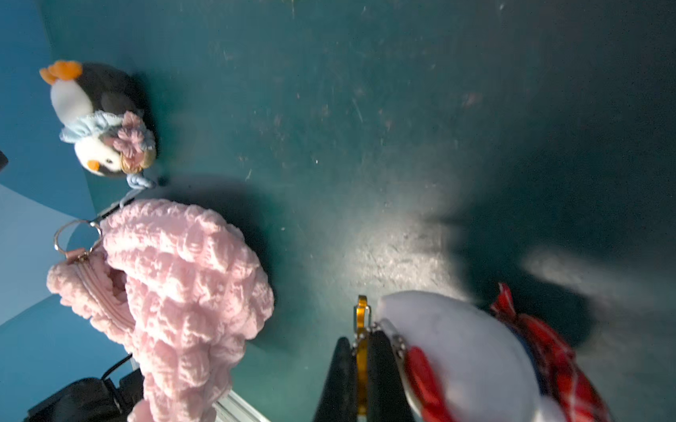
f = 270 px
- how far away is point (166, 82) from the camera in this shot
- 27.0 cm
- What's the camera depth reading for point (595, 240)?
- 10.1 cm
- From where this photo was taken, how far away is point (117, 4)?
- 29.6 cm
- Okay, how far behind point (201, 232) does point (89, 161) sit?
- 8.2 cm
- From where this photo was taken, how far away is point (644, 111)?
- 8.5 cm
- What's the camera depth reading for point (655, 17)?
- 8.0 cm
